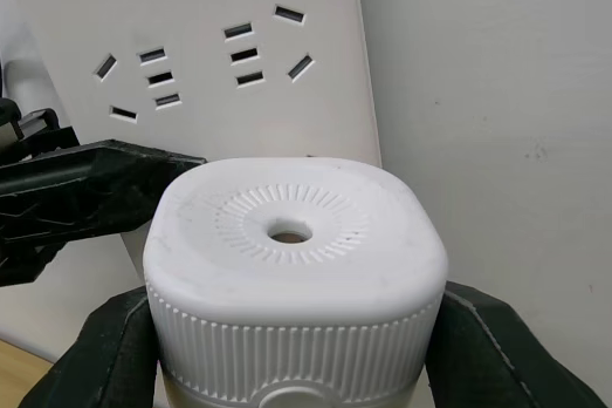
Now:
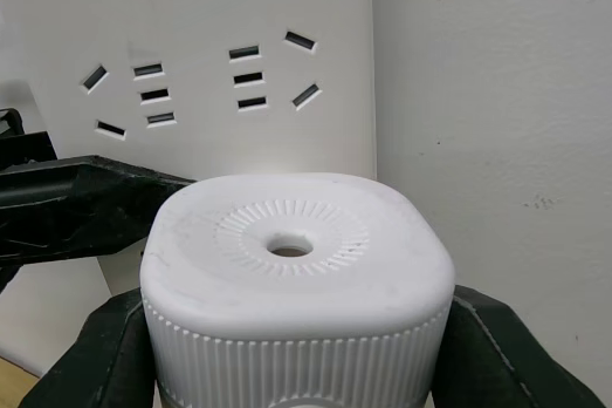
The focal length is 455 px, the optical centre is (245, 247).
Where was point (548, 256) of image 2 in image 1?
[546, 211]
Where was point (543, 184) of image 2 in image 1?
[536, 143]
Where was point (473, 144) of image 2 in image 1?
[467, 110]
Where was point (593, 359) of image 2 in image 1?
[600, 311]
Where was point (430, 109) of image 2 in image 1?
[425, 80]
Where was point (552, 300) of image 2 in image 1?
[555, 255]
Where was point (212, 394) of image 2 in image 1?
moved
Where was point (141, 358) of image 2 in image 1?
on the gripper
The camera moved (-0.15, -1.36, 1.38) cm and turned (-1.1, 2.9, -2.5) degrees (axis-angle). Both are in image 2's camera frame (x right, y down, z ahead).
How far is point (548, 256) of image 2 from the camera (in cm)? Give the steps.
Same point in image 1: (546, 211)
Lens distortion: too large to triangulate
Depth by eye ≈ 14.5 cm
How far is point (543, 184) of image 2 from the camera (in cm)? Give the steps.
Same point in image 1: (536, 143)
Lens distortion: too large to triangulate
Depth by eye ≈ 13.4 cm
